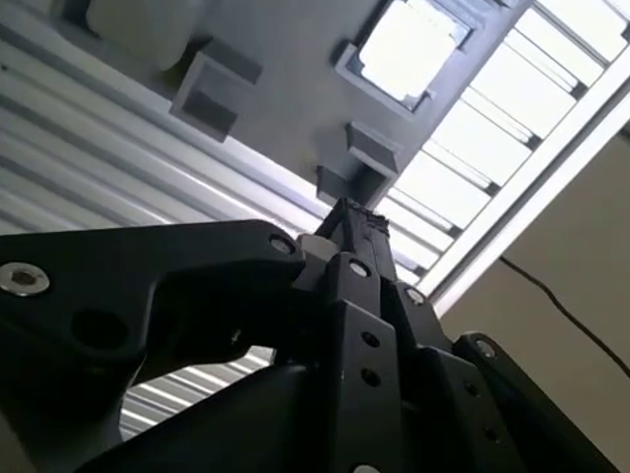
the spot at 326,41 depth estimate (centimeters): 29.9
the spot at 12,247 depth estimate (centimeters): 7.7
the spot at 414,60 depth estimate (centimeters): 28.8
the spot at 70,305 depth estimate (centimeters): 7.2
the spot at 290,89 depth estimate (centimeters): 31.3
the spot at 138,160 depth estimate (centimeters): 34.5
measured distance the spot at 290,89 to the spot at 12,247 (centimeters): 25.4
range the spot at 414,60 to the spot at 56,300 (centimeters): 25.8
